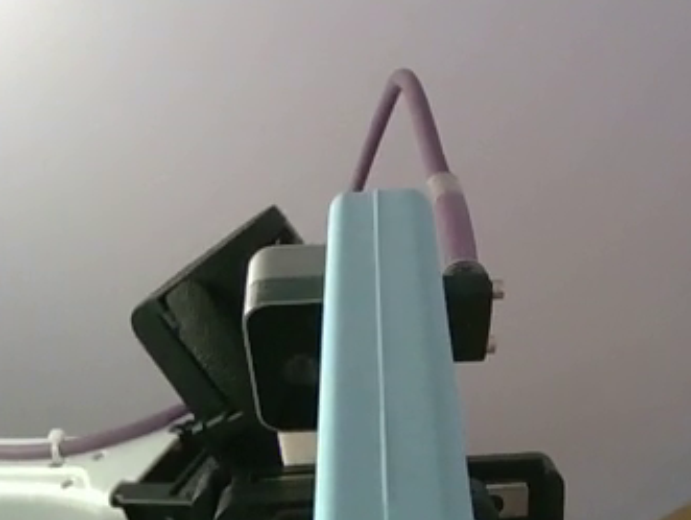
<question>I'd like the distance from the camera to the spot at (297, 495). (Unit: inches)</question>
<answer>8.0 in</answer>
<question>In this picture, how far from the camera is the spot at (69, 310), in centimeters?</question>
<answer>74.8 cm</answer>
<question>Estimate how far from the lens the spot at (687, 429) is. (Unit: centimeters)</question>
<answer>72.6 cm</answer>
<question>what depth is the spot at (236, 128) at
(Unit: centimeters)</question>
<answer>69.8 cm</answer>
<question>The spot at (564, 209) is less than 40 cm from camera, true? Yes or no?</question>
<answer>no</answer>
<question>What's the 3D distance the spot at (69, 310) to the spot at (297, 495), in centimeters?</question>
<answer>59.4 cm</answer>
